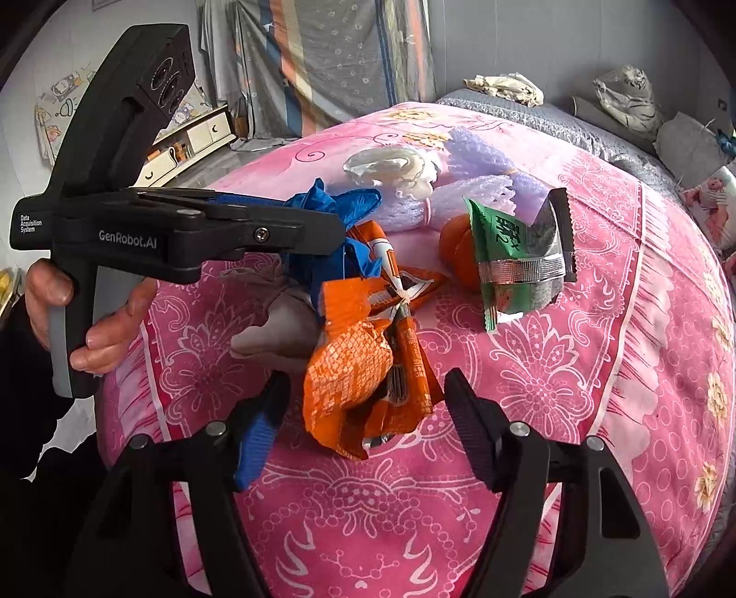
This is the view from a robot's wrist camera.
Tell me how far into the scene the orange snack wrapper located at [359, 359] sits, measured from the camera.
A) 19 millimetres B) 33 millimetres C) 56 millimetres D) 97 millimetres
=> D
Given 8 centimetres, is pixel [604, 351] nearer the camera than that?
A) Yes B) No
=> B
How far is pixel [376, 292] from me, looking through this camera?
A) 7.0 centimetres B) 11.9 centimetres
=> B
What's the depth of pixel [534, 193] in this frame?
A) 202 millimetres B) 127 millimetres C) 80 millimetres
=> A
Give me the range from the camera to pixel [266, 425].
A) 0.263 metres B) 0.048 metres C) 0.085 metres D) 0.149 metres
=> C
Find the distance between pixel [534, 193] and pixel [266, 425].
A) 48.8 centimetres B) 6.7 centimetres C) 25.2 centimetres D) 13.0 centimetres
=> C
